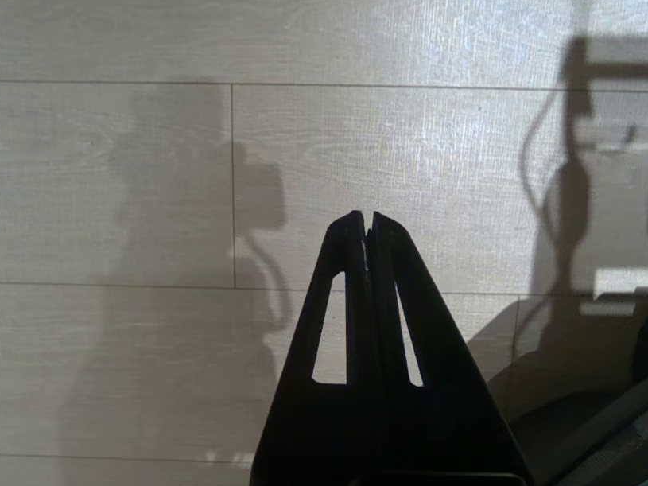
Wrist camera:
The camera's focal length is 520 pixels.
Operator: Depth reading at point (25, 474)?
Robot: 0.564 meters
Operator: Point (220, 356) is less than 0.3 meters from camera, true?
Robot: No
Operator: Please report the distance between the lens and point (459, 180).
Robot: 0.492 meters
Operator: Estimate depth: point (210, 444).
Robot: 0.552 meters
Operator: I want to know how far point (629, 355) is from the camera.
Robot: 0.525 meters
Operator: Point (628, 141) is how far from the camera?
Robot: 0.481 meters
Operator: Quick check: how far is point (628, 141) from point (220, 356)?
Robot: 0.447 meters
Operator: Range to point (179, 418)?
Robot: 0.547 meters
